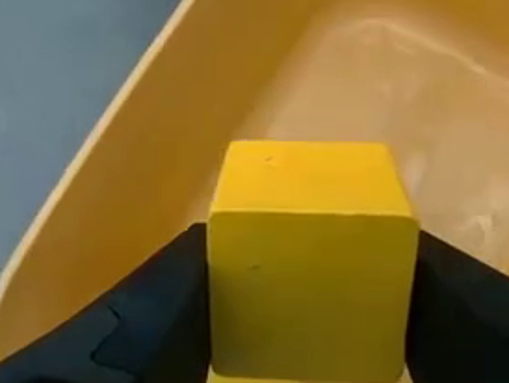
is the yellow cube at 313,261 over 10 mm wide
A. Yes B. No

A.

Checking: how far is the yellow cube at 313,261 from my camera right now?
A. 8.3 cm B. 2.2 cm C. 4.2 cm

A.

